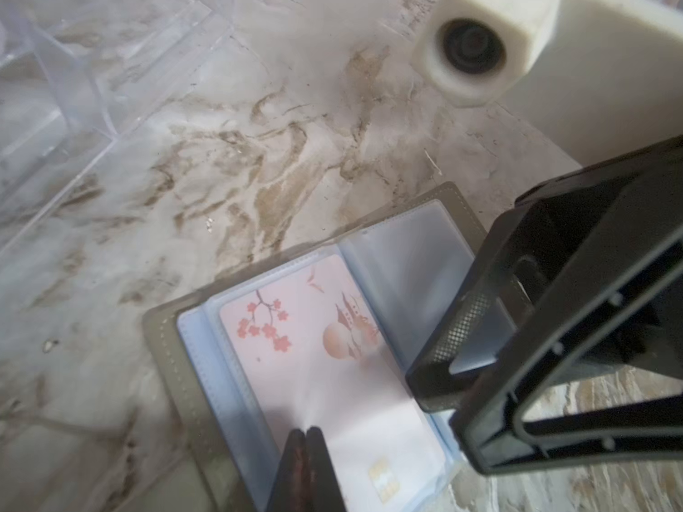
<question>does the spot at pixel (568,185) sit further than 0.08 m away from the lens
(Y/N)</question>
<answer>Y</answer>
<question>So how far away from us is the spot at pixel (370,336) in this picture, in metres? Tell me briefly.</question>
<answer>Its depth is about 0.12 m.</answer>
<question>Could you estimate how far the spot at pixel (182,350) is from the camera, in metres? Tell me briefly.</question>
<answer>Roughly 0.10 m from the viewpoint.</answer>
